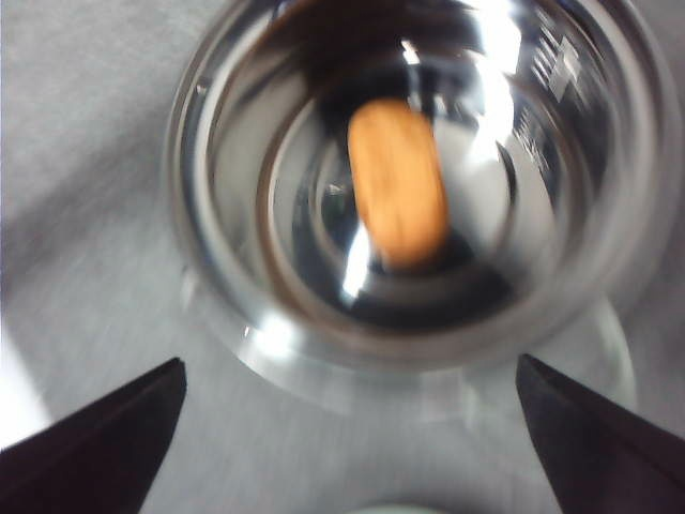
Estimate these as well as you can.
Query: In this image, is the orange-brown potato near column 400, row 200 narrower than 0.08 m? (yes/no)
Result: yes
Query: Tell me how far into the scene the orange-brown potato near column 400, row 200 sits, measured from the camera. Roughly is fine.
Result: Roughly 26 cm.
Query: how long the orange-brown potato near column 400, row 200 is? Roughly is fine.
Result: Approximately 10 cm.
